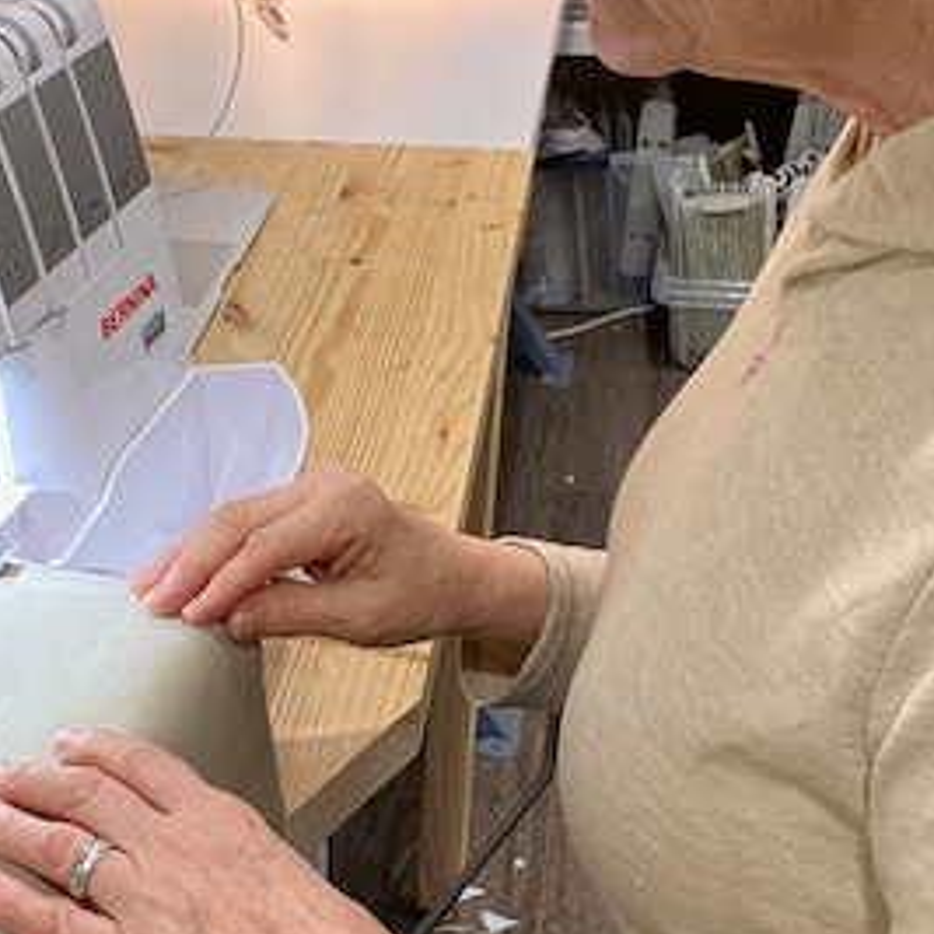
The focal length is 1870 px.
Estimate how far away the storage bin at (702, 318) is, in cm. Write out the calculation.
Edge pixels: (717, 278), (685, 372)
Real span: about 16.9 cm
Apparent span = sqrt((717 - 685)^2 + (372 - 278)^2) = 99 px
Depth = focal length * real span / apparent span = 1870 * 16.9 / 99 = 319.2 cm
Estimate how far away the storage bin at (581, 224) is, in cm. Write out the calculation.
Edge pixels: (589, 156), (589, 317)
Real span: about 29.5 cm
Apparent span = 317 - 156 = 161 px
Depth = focal length * real span / apparent span = 1870 * 29.5 / 161 = 342.6 cm
